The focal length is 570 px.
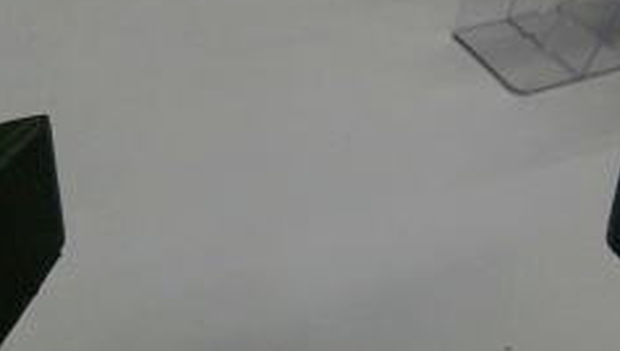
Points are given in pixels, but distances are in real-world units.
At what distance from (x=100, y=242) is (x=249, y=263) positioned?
53 millimetres

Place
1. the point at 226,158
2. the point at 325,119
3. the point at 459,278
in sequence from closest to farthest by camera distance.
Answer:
the point at 459,278, the point at 226,158, the point at 325,119

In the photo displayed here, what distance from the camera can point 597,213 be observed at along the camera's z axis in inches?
9.29

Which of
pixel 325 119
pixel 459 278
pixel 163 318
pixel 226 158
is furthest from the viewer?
pixel 325 119

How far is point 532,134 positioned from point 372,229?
0.100 metres

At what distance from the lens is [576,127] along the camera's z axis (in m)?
0.272

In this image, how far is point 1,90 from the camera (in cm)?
24.6

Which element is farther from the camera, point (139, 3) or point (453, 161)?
point (139, 3)

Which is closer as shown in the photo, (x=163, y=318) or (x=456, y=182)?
(x=163, y=318)

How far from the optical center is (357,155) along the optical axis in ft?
0.797

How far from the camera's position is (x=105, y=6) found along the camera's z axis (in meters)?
0.297

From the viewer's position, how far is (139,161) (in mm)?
228

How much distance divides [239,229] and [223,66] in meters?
0.097

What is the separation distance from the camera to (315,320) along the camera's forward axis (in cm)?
19.1

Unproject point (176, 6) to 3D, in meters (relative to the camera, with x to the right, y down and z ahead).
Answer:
(-0.074, -0.093, 0.304)

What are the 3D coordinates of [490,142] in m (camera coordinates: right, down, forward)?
(0.082, -0.015, 0.258)

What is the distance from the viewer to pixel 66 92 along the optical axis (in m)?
0.250

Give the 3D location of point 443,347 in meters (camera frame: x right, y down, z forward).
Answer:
(0.043, 0.055, 0.190)

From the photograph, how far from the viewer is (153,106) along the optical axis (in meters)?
0.250

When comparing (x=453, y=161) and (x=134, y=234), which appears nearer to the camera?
(x=134, y=234)

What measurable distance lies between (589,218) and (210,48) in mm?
190

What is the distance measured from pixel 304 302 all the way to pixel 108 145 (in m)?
0.105

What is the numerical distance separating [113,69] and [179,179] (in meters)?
0.077
